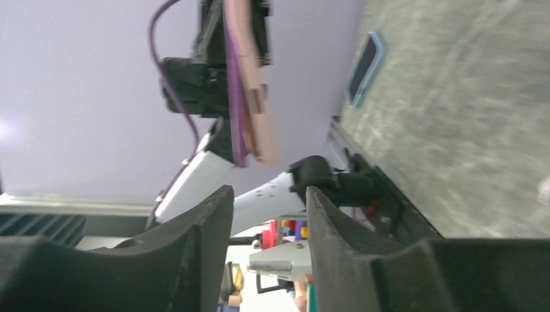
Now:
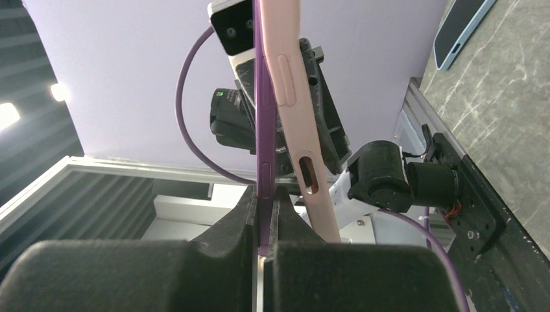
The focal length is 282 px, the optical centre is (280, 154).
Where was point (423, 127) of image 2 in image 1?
[344, 150]
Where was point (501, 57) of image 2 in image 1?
[388, 95]
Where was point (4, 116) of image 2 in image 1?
out of view
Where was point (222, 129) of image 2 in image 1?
moved
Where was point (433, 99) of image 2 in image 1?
[350, 130]
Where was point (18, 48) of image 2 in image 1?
out of view
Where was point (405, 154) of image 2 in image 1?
[333, 169]
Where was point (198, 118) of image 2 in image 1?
[143, 151]
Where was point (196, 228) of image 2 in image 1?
hidden
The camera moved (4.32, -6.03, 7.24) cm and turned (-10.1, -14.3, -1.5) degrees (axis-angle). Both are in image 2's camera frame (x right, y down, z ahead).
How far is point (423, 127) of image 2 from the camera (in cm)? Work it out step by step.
Same point in image 1: (344, 150)
Lens distortion: small
Corrected for the turn = (344, 150) rotated by (10.1, 14.3, 1.5) degrees = (427, 99)
Disparity in y = 99 - 127 = -28 px
Pixels from centre = 99 - 154 = -55 px
Depth = (focal length * move down - pixels from centre * move ahead) / disparity = (282 * (-6.03) - (-55) * 7.24) / (-28) = (-1700.46 - (-398.2)) / (-28) = -1302.26 / (-28) = 46.5 cm
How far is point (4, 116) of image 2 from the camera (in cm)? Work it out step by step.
Same point in image 1: out of view, so can't triangulate
Estimated depth ≈ 166.0 cm
